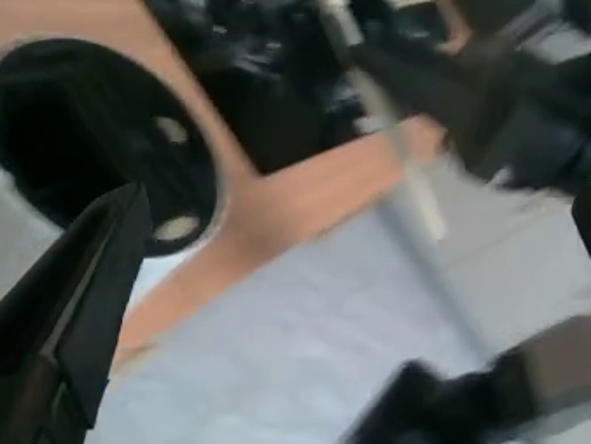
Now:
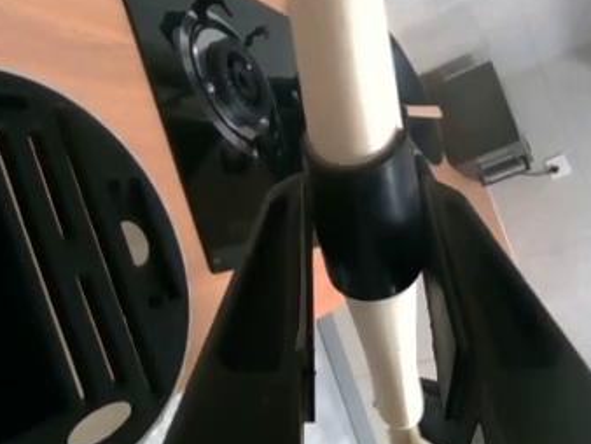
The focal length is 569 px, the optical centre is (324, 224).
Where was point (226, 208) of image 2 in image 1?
[259, 125]
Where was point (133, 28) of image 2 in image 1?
out of view
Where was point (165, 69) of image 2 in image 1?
[177, 26]
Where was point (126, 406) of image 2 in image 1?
[191, 220]
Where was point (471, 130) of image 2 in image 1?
[490, 2]
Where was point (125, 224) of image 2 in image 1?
[162, 118]
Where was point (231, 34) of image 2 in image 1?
out of view
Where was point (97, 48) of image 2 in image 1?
[118, 21]
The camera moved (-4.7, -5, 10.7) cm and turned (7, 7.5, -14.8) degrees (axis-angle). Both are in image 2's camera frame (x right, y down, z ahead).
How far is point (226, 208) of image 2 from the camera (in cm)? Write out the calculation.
Same point in image 1: (259, 125)
Lens distortion: small
With the camera's turn undone = (259, 125) rotated by (-7, -7.5, 14.8) degrees = (203, 171)
Parallax in y = 171 - 208 = -37 px
Pixels from centre = 171 - 224 = -53 px
Depth = (focal length * move down - pixels from centre * move ahead) / parallax = (569 * (-5) - (-53) * 10.7) / (-37) = (-2845 - (-567.1)) / (-37) = -2277.9 / (-37) = 61.6 cm
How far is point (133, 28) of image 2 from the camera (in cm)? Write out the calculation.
Same point in image 1: out of view, so can't triangulate
Estimated depth ≈ 56.0 cm
